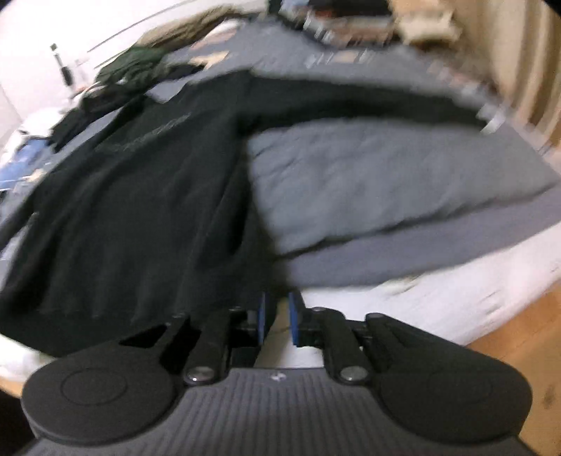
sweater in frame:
yes
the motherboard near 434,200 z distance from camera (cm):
can't see any motherboard
